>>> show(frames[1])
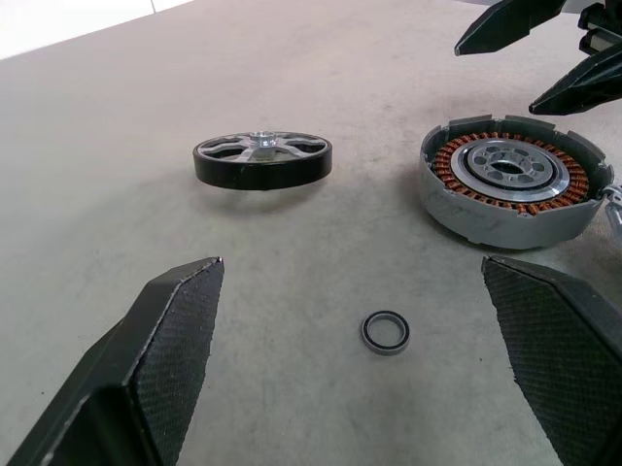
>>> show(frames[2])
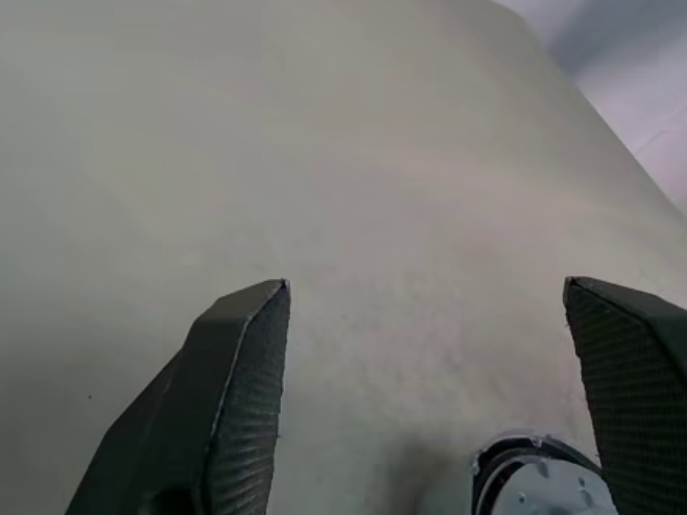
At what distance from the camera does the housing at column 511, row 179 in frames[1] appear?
The depth is 0.194 m.
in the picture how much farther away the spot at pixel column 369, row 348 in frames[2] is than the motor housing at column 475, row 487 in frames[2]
About 0.057 m further away.
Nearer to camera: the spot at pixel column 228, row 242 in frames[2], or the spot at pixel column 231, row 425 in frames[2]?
The spot at pixel column 231, row 425 in frames[2], by the look of it.
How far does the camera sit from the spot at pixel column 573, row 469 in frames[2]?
Around 0.186 m.
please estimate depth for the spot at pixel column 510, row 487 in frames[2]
About 0.175 m.
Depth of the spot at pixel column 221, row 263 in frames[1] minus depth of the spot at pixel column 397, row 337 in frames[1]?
-0.055 m, approximately.
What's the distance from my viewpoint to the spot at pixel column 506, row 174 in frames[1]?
0.196 m from the camera.
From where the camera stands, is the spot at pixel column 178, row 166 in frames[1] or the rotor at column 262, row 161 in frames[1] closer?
The closer one is the rotor at column 262, row 161 in frames[1].
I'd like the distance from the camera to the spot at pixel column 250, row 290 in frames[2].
Somewhere near 0.095 m.
